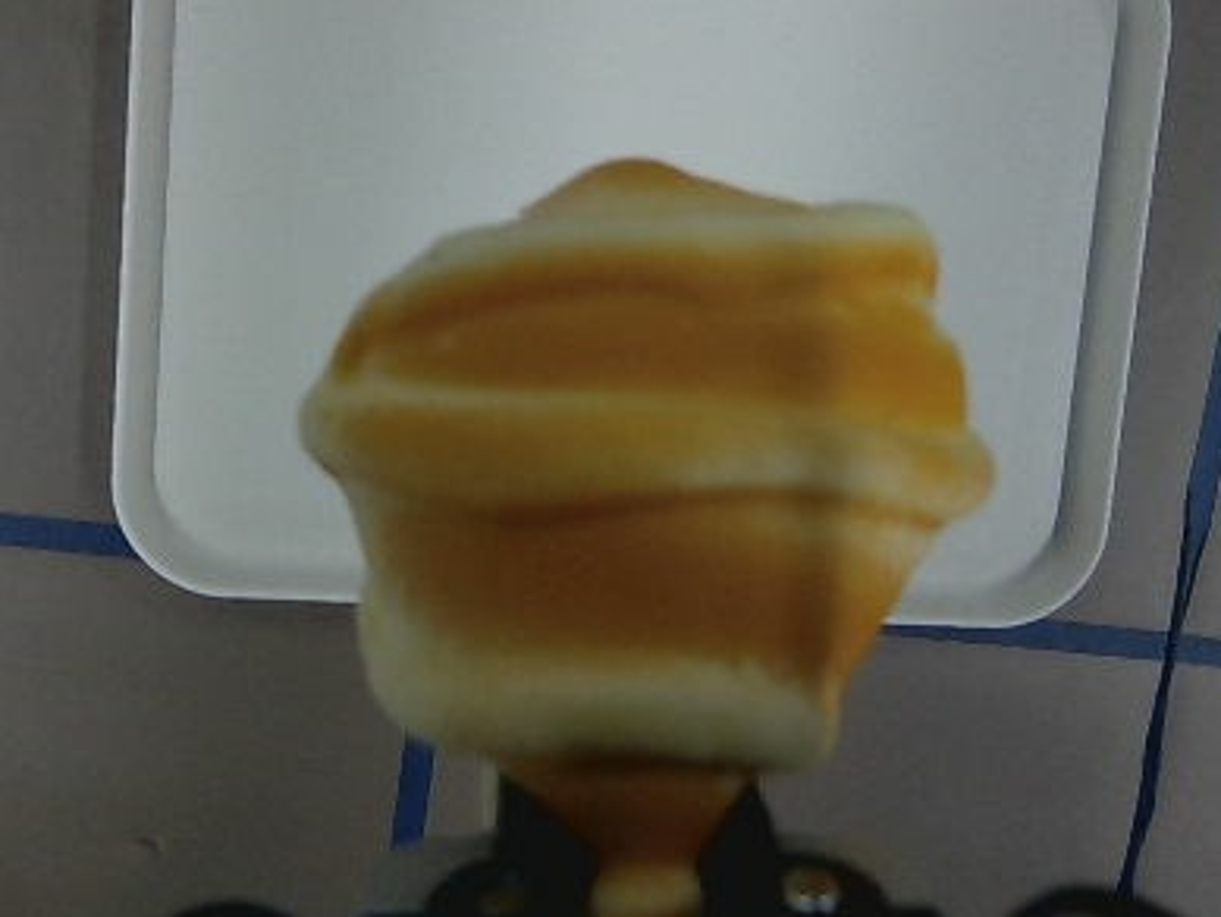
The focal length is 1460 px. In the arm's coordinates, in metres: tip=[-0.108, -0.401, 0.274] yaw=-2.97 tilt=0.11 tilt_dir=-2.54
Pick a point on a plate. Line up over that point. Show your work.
Plate: at (390, 42)
Spot straight below the gripper: (465, 392)
Gap right in the image ≈ -0.018 m
Gap up in the image ≈ 0.105 m
Image right, in the arm's axes = (cos(yaw), sin(yaw)) = (cos(-2.97), sin(-2.97)) = (-0.985, -0.171)
Image up, in the arm's axes = (-sin(yaw), cos(yaw)) = (0.171, -0.985)
Move = gap right * image right + gap up * image up = -0.018 * (-0.985, -0.171) + 0.105 * (0.171, -0.985) = (0.036, -0.100) m
New position = tip + move = (-0.108, -0.401) + (0.036, -0.100) = (-0.072, -0.501) m
Distance to move = sqrt(0.036^2 + (-0.100)^2) = 0.106 m
Lined up before moving (within 0.02 m)? 0.106 >= 0.02, so no
